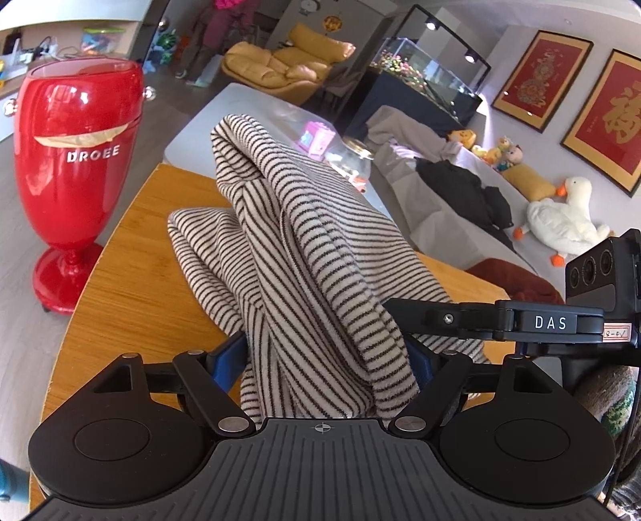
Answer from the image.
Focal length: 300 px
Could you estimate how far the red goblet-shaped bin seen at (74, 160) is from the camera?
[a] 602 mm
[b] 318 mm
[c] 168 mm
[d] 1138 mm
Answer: [b] 318 mm
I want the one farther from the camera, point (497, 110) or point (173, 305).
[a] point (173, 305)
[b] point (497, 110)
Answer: [b] point (497, 110)
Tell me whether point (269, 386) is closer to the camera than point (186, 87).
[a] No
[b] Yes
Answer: [b] Yes
